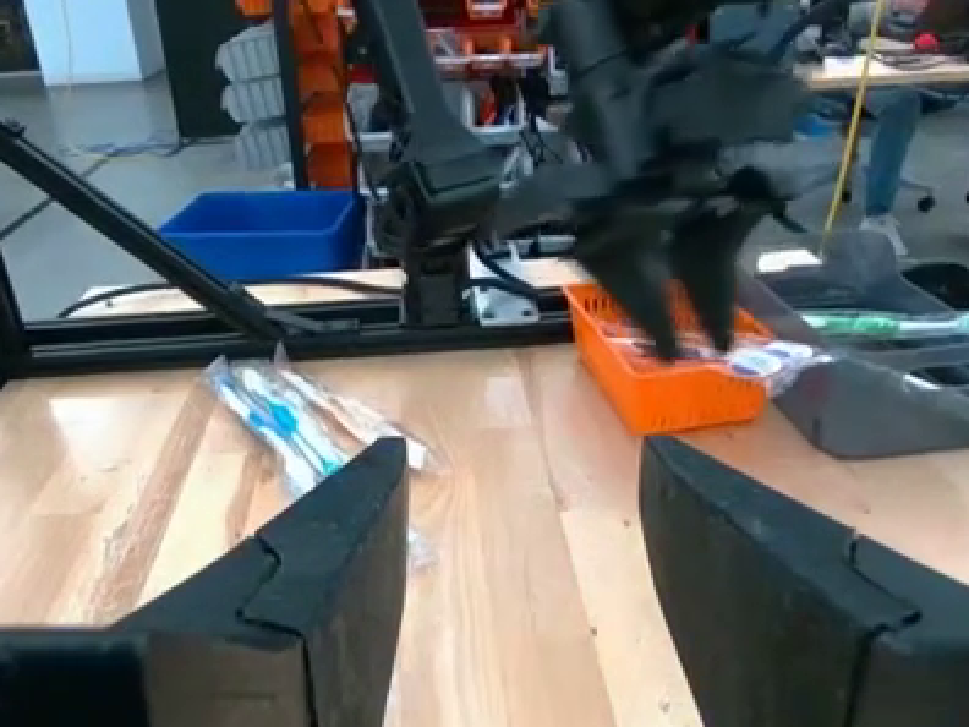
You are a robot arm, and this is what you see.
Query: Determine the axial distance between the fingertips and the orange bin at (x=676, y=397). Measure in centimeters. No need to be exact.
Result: 37 cm.
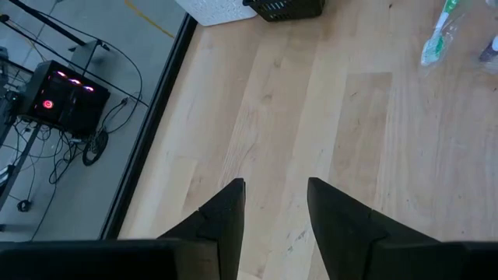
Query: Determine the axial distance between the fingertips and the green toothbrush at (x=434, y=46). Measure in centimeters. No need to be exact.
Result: 18 cm.
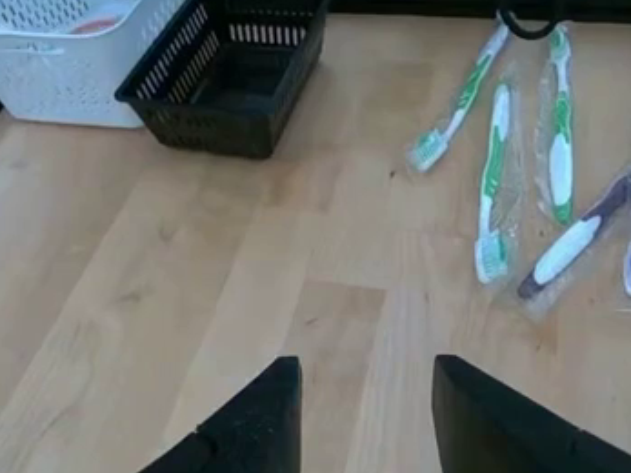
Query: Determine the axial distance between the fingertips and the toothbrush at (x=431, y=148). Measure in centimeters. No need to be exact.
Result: 30 cm.
